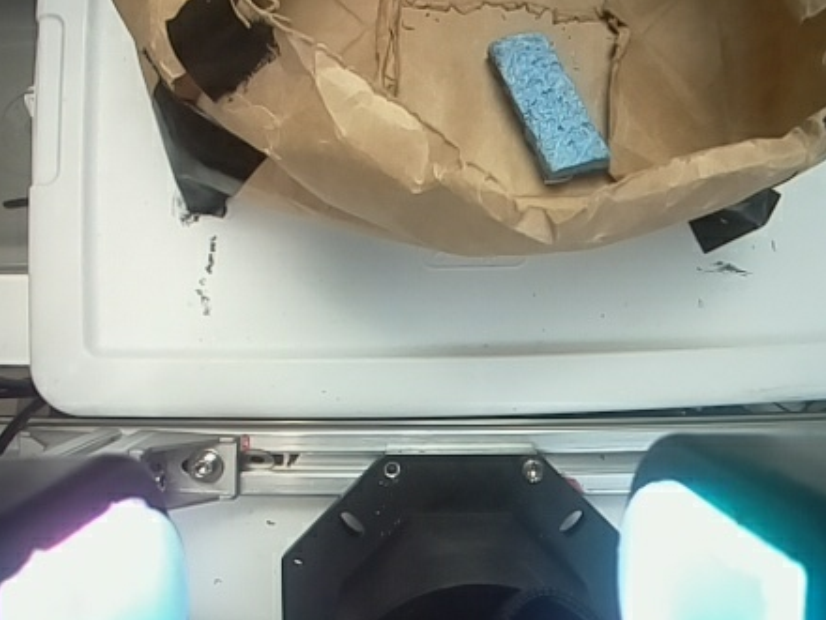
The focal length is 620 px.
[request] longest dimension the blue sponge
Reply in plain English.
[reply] Maybe 6.9 centimeters.
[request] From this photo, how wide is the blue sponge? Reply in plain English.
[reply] 2.7 centimeters, roughly.
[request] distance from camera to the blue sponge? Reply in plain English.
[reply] 26.8 centimeters, roughly.
